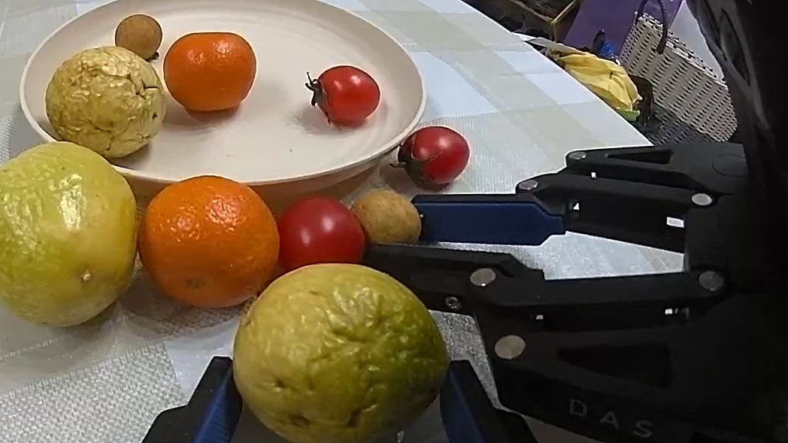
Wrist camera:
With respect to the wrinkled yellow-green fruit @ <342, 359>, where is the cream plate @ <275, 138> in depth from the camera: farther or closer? Farther.
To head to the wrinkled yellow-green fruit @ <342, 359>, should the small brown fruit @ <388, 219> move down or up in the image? Down.
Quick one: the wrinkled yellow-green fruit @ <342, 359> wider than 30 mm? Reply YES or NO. YES.
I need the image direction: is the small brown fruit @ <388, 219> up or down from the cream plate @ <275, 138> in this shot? Down.
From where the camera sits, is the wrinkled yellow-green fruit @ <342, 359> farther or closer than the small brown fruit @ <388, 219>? Closer.
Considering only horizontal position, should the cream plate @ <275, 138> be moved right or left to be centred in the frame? Right.
